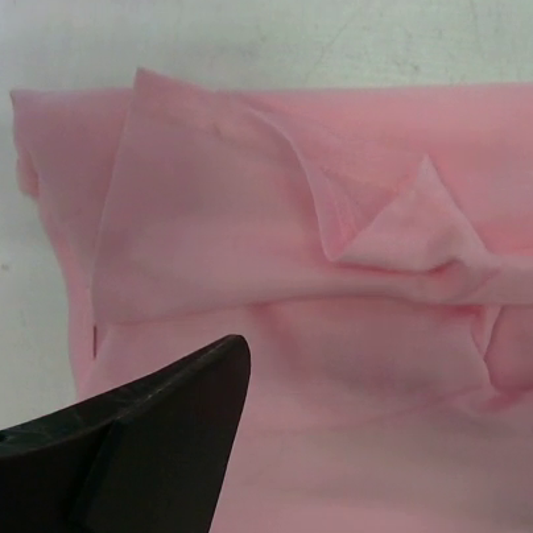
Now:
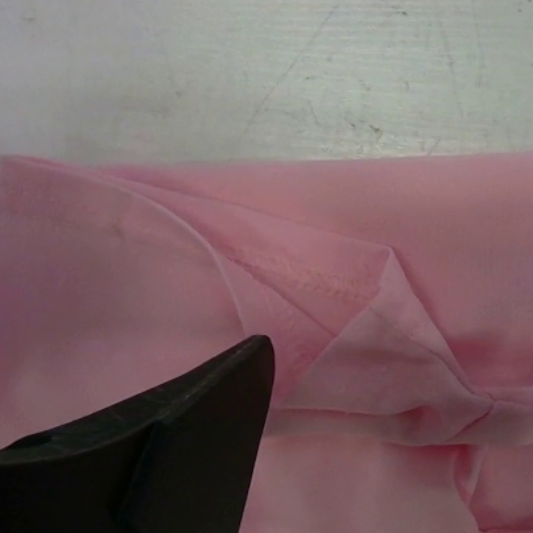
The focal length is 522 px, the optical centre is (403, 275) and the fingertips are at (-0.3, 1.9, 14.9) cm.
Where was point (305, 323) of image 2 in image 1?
[355, 209]
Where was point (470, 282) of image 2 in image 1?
[488, 181]
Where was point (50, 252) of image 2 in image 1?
[168, 148]
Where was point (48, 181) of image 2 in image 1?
[168, 92]
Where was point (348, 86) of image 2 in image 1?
[395, 34]
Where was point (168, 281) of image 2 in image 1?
[254, 176]
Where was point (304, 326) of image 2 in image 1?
[354, 211]
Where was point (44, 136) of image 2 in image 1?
[160, 66]
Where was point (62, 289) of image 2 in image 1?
[175, 177]
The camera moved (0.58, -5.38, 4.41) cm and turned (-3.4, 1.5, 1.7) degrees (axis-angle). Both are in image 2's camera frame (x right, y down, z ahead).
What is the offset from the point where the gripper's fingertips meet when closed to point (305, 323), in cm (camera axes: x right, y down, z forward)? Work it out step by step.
Match in image 1: (355, 209)
Lens distortion: small
Without the rotation = (355, 209) rotated by (3.4, -1.5, -1.7) degrees = (338, 179)
Parallax in y = 179 - 323 = -144 px
Pixels from centre = 179 - 275 = -96 px
Depth = (focal length * move down - pixels from centre * move ahead) / parallax = (522 * (-5.38) - (-96) * 4.41) / (-144) = (-2808.36 - (-423.36)) / (-144) = -2385 / (-144) = 16.6 cm
Right of the camera = (x - centre x) * depth / focal length = (305 - 403) * 16.6 / 522 = -3.1 cm
Down from the camera = (y - centre y) * depth / focal length = (323 - 275) * 16.6 / 522 = 1.5 cm
From the fingertips = (right, down, depth) - fingertips = (-3.1, 1.5, 16.6) - (-0.3, 1.9, 14.9) = (-2.8, -0.4, 1.7) cm
Between the fingers? maybe
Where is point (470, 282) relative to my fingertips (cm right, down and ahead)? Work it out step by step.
Match in image 1: (488, 181)
Lens distortion: small
Without the rotation = (488, 181) rotated by (3.4, -1.5, -1.7) degrees = (472, 147)
Parallax in y = 147 - 282 = -135 px
Pixels from centre = 147 - 275 = -128 px
Depth = (focal length * move down - pixels from centre * move ahead) / parallax = (522 * (-5.38) - (-128) * 4.41) / (-135) = (-2808.36 - (-564.48)) / (-135) = -2243.88 / (-135) = 16.6 cm
Right of the camera = (x - centre x) * depth / focal length = (470 - 403) * 16.6 / 522 = 2.1 cm
Down from the camera = (y - centre y) * depth / focal length = (282 - 275) * 16.6 / 522 = 0.2 cm
From the fingertips = (right, down, depth) - fingertips = (2.1, 0.2, 16.6) - (-0.3, 1.9, 14.9) = (2.4, -1.7, 1.7) cm
Between the fingers? no
